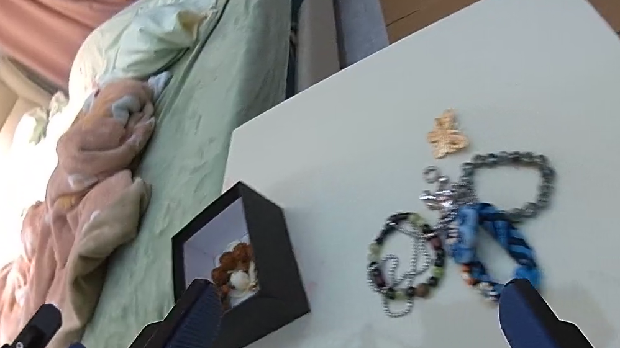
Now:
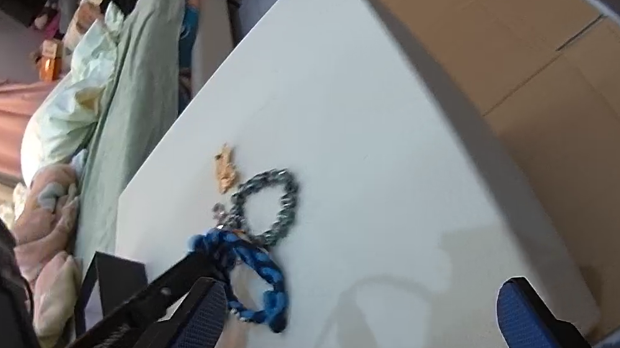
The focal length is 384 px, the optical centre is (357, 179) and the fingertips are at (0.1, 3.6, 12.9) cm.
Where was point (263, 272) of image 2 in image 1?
[514, 247]
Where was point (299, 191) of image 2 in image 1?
[554, 180]
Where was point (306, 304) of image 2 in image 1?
[559, 284]
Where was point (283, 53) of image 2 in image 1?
[516, 47]
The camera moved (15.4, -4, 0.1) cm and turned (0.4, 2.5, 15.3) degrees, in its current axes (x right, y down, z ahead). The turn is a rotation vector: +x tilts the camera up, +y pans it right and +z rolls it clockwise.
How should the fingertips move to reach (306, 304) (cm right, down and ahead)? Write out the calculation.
Same point in image 1: (559, 284)
Lens distortion: too large to triangulate
Estimated depth ≈ 20.5 cm
Right of the camera ≈ -2.8 cm
Down from the camera ≈ 7.0 cm
Offset = (right, down, depth) - fingertips = (-2.8, 7.0, 20.5) - (0.1, 3.6, 12.9) = (-2.9, 3.4, 7.6) cm
Between the fingers? no
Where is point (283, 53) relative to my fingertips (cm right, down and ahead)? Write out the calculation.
Same point in image 1: (516, 47)
Lens distortion: too large to triangulate
Estimated depth ≈ 30.6 cm
Right of the camera ≈ -6.2 cm
Down from the camera ≈ -10.6 cm
Offset = (right, down, depth) - fingertips = (-6.2, -10.6, 30.6) - (0.1, 3.6, 12.9) = (-6.3, -14.2, 17.7) cm
Between the fingers? no
